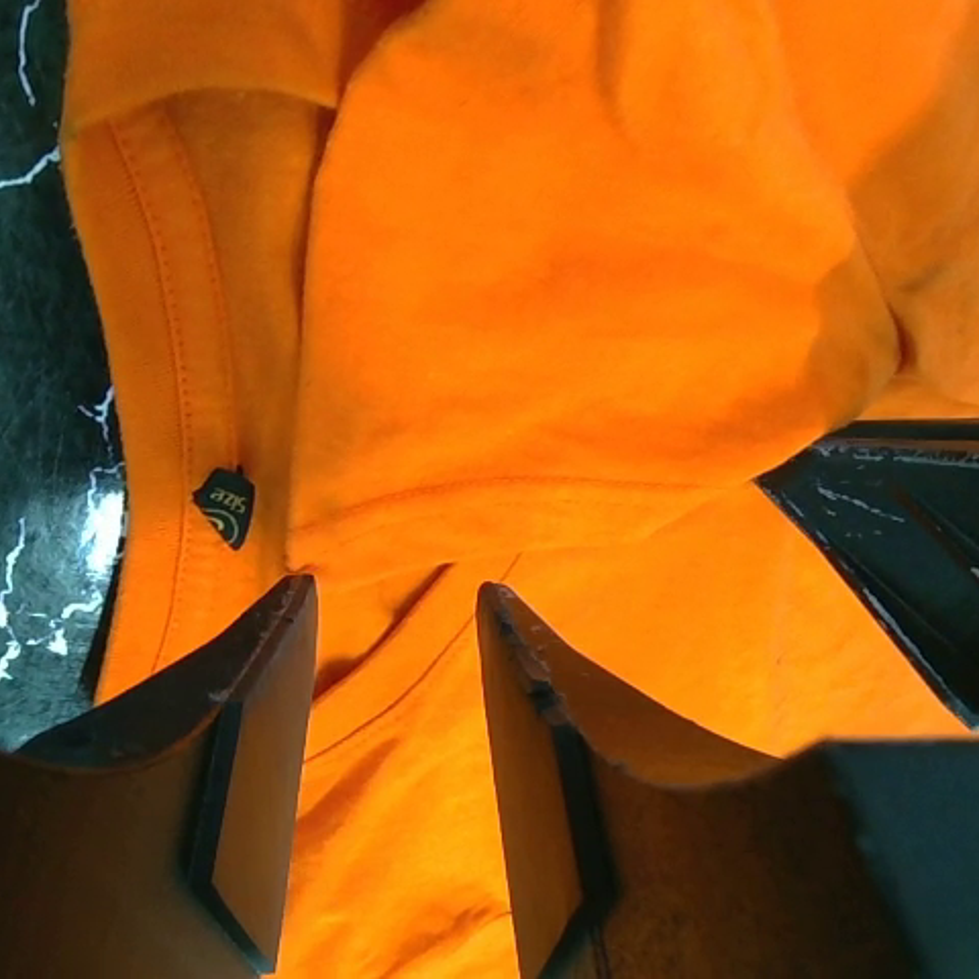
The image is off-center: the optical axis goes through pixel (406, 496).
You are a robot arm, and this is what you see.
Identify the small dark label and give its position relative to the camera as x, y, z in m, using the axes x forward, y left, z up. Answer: 0.158, 0.036, 0.000
